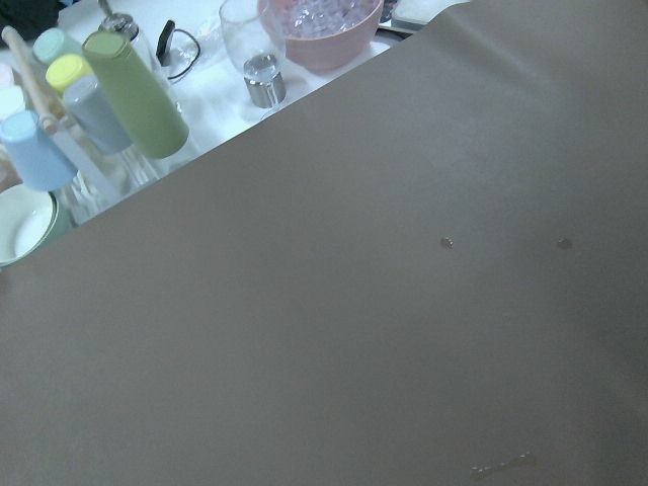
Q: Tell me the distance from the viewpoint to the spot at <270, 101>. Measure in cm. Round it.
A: The depth is 73 centimetres.
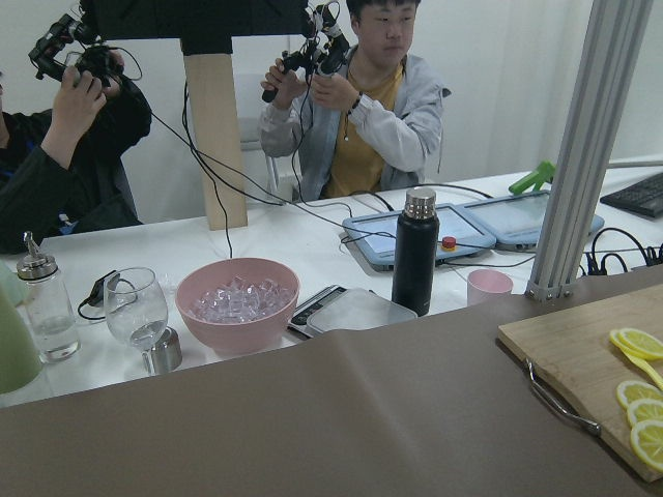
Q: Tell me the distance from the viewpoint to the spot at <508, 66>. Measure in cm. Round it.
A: The depth is 273 centimetres.
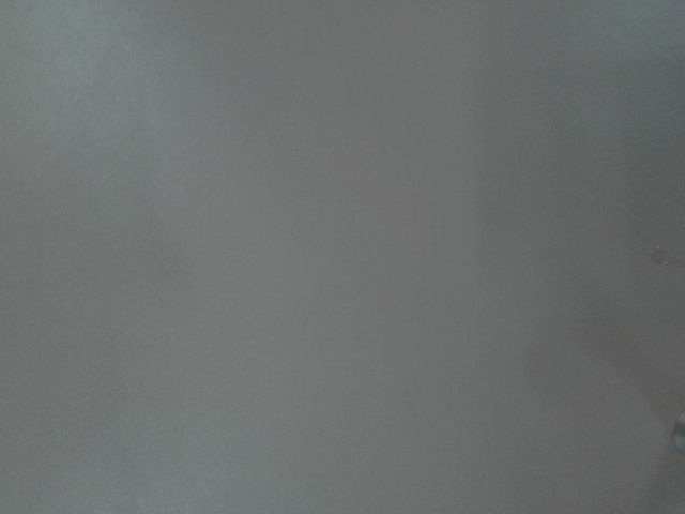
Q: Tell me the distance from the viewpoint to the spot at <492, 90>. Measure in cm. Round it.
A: The depth is 33 centimetres.
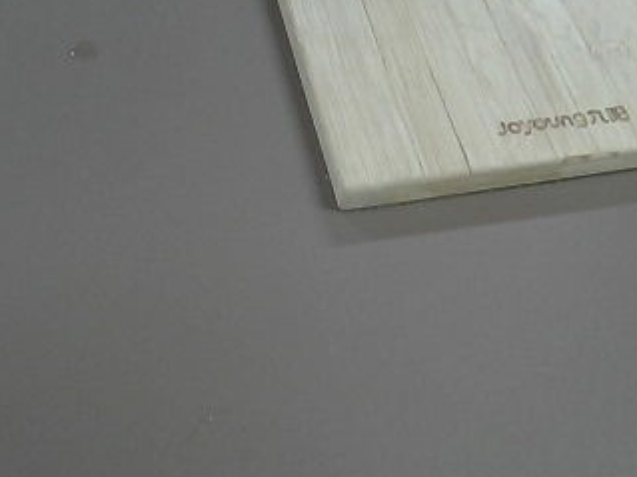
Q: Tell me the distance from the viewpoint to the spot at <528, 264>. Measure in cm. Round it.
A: The depth is 43 centimetres.
